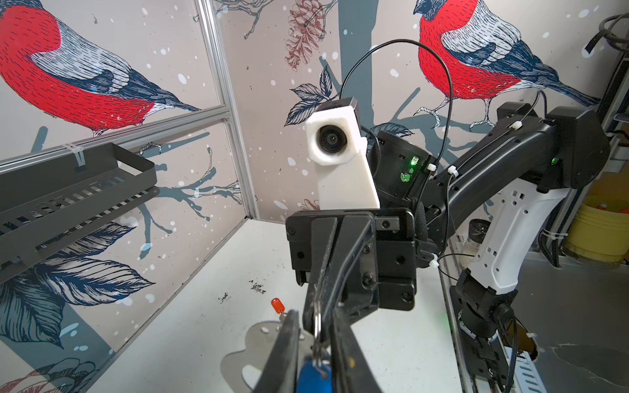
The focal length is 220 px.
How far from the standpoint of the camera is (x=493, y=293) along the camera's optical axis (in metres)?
0.387

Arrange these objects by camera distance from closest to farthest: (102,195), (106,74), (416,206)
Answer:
(416,206) < (102,195) < (106,74)

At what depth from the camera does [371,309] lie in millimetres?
154

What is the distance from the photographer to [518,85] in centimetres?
51.9

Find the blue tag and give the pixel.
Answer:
[311, 374]

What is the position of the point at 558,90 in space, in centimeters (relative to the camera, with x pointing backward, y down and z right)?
(-50.4, -21.5, 56.0)

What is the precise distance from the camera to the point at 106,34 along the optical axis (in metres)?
0.474

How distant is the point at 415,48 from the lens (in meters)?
0.541

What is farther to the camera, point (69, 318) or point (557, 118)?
point (69, 318)

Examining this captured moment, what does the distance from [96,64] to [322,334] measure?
662mm

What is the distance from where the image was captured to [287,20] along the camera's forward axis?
1.992ft

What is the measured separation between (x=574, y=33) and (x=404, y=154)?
0.580 meters

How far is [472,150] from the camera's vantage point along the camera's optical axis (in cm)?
30.5

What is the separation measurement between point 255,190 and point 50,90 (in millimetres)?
610

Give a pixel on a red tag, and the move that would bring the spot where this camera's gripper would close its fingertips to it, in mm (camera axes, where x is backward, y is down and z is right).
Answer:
(277, 305), offset (-486, 227, -91)

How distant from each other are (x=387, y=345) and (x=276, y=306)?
27.9cm

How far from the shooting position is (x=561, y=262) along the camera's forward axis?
0.621m

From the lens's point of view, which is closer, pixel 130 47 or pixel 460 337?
pixel 460 337

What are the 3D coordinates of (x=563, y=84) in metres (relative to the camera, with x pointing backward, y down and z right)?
(-0.497, -0.225, 0.565)
